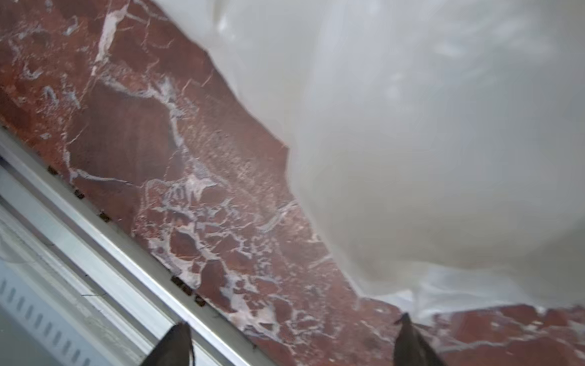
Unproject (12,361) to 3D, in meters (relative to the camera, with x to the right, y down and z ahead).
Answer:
(-0.262, 0.153, 0.329)

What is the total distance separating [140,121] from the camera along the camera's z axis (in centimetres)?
24.0

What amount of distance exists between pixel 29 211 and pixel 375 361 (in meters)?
0.295

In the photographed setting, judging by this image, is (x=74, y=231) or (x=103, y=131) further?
(x=74, y=231)

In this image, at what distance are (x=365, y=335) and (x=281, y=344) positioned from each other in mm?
61

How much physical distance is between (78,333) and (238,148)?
21.6cm

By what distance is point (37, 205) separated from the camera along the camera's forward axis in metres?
0.281

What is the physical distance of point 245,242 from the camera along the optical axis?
244 millimetres

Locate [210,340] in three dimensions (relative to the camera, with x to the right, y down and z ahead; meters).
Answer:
(-0.063, 0.110, 0.270)

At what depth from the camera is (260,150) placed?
0.736ft

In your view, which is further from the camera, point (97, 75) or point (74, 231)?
point (74, 231)

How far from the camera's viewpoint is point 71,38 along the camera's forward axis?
0.777 ft

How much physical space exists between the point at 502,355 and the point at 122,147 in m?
0.285

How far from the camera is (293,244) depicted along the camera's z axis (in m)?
0.236

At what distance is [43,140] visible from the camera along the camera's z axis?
0.265 meters

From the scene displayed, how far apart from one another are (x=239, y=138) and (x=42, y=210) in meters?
0.187

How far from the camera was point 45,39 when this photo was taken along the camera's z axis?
242 mm

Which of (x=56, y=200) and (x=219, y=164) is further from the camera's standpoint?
(x=56, y=200)

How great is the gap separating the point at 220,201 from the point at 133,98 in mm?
93

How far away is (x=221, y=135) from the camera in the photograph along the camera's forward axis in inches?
8.98

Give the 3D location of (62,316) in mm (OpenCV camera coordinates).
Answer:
(-198, 105, 300)
